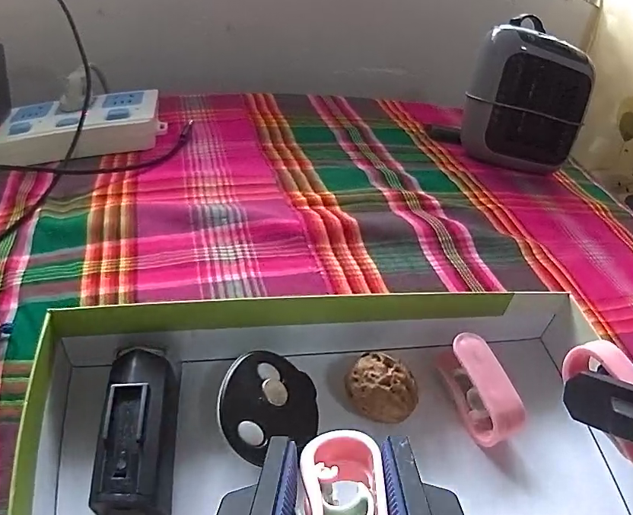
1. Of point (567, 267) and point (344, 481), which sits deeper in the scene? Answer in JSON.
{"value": "point (567, 267)"}
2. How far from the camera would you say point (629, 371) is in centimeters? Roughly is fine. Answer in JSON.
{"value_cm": 14}
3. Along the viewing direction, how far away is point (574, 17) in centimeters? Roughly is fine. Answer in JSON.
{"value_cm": 57}
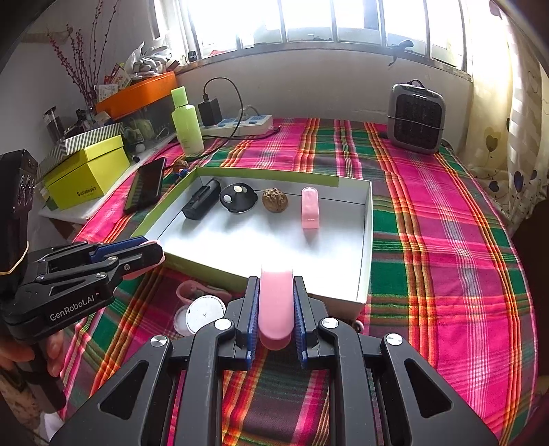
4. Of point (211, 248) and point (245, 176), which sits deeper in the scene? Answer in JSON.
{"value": "point (245, 176)"}
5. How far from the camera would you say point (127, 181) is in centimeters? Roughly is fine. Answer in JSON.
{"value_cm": 39}
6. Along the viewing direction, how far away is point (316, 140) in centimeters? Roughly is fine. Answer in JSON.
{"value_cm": 39}
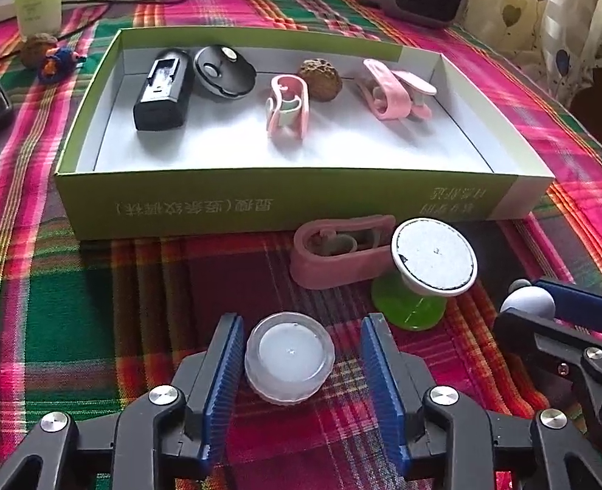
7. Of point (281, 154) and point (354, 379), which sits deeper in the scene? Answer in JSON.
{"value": "point (281, 154)"}
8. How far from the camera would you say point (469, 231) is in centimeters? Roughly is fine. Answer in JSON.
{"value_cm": 18}
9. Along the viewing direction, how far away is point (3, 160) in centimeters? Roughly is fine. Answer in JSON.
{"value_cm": 15}
